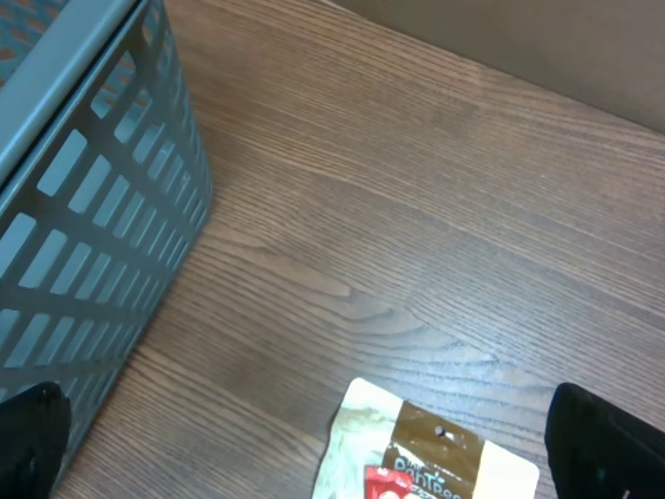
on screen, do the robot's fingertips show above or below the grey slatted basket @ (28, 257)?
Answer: below
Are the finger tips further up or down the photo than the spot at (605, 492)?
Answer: up
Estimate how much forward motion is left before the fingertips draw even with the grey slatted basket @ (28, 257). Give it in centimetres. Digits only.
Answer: 8.5
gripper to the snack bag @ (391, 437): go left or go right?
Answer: right
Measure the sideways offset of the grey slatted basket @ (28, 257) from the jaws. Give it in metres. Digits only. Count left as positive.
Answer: 0.106
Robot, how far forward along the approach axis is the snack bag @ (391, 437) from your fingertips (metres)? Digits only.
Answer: 0.179
